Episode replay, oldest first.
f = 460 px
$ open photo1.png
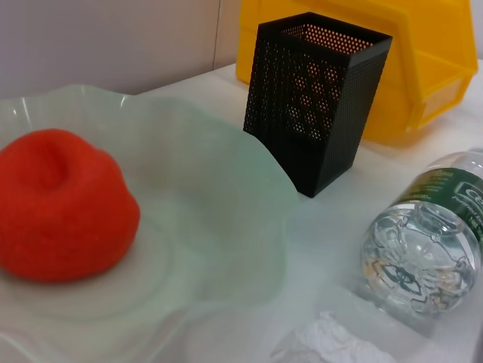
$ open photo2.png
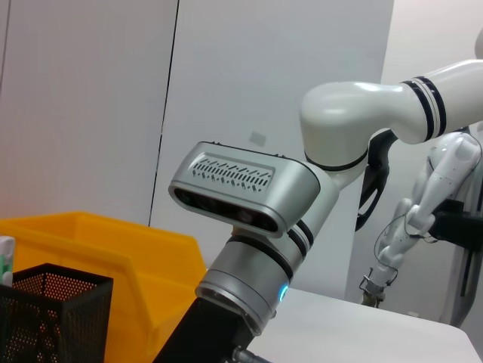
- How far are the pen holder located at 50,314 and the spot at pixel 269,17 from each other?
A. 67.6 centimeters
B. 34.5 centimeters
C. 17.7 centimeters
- A.
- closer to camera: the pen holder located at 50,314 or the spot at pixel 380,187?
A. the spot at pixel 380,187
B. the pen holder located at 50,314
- B.
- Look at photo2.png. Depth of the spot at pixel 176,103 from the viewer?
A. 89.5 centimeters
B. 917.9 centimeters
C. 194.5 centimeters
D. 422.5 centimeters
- A.
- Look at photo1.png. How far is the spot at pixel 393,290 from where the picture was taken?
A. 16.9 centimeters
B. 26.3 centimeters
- B.
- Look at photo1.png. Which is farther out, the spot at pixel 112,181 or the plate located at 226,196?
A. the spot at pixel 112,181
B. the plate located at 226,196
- B.
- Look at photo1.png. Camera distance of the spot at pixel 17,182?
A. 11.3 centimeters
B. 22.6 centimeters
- B.
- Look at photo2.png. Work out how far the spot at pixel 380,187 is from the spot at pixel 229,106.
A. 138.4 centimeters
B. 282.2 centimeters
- A.
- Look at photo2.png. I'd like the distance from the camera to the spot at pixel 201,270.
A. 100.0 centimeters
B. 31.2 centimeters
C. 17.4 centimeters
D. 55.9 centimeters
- D.
